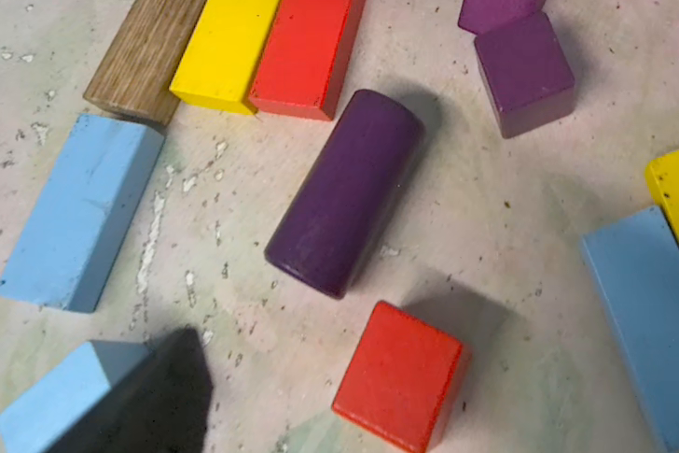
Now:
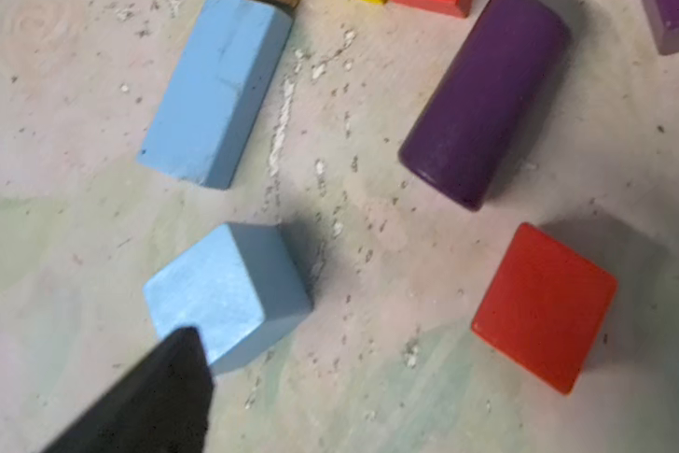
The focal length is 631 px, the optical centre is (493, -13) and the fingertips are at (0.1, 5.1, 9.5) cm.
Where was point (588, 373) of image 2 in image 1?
[447, 438]
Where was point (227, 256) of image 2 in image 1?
[91, 375]
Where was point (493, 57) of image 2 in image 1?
[353, 154]
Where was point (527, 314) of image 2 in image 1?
[386, 390]
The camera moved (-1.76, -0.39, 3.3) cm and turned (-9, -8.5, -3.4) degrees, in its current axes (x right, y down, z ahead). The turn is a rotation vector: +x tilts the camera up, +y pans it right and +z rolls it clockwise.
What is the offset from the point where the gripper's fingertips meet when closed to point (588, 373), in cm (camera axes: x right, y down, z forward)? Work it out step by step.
Same point in image 1: (447, 438)
Lens distortion: small
Corrected for the turn = (447, 438) rotated by (9, 8.5, 3.4) degrees = (519, 301)
Shift in y = 301 - 373 = -72 px
Pixels from centre = 301 - (-13) = 314 px
Depth = (focal length × move down - pixels from centre × move ahead) / shift = (631 × (-0.39) - 314 × 3.3) / (-72) = (-246.09 - 1036.2) / (-72) = -1282.29 / (-72) = 17.8 cm
Right of the camera ≈ 2.7 cm
Down from the camera ≈ 10.1 cm
From the fingertips = (right, down, depth) - fingertips = (2.7, 10.1, 17.8) - (0.1, 5.1, 9.5) = (2.6, 5.0, 8.3) cm
Would the fingertips close on that exact spot? no
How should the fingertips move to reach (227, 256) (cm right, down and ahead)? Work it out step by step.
Same point in image 1: (91, 375)
Lens distortion: small, but non-square pixels can throw off triangulation
Estimated depth ≈ 18.1 cm
Right of the camera ≈ -7.7 cm
Down from the camera ≈ 7.2 cm
From the fingertips = (right, down, depth) - fingertips = (-7.7, 7.2, 18.1) - (0.1, 5.1, 9.5) = (-7.8, 2.1, 8.6) cm
Would the fingertips close on that exact spot? no
